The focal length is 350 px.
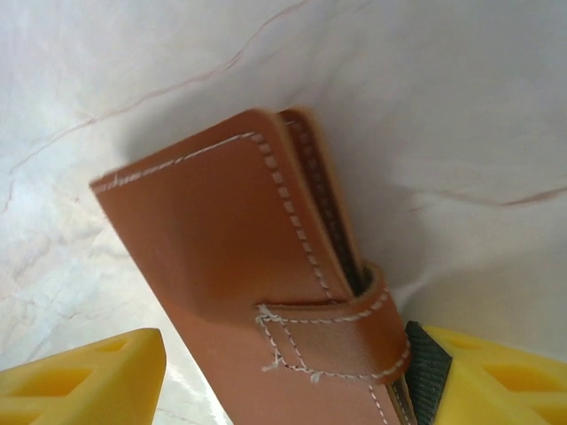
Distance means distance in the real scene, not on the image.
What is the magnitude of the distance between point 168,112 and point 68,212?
78 mm

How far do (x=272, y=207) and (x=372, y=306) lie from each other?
29 mm

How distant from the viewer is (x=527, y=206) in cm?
7.1

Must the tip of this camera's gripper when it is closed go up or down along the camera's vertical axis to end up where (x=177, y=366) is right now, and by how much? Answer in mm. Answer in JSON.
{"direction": "down", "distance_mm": 37}

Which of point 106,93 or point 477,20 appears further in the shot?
point 106,93

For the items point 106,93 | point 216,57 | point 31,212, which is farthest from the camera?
point 31,212

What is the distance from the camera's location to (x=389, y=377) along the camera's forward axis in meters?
0.07

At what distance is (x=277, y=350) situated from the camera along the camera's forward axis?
0.09 metres

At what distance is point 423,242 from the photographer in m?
0.08

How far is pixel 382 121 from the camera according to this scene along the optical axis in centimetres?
7.5

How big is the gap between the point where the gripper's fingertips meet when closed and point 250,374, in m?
0.02

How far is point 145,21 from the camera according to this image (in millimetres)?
89

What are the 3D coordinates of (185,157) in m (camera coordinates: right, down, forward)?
(-0.020, -0.012, 0.075)

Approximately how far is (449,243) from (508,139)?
0.086ft

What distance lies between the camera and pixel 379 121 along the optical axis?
76 millimetres

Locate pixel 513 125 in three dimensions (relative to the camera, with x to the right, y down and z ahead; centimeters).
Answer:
(4.4, -1.7, 6.5)

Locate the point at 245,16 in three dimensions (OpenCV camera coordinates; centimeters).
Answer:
(-0.8, -4.4, 7.7)

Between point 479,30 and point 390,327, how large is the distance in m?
0.06

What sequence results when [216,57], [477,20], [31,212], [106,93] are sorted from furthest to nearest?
1. [31,212]
2. [106,93]
3. [216,57]
4. [477,20]

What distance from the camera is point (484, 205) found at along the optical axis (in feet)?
0.24

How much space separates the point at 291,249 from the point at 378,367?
0.03m

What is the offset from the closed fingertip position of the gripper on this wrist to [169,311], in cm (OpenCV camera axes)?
(-3.6, -0.5, 1.5)

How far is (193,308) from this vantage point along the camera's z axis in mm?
100

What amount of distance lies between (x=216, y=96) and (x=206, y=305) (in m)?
0.06

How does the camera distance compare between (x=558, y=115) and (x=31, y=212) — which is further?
(x=31, y=212)

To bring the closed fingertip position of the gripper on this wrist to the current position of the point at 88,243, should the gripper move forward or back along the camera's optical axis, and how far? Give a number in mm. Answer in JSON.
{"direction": "forward", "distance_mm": 55}

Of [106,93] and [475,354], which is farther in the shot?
[106,93]
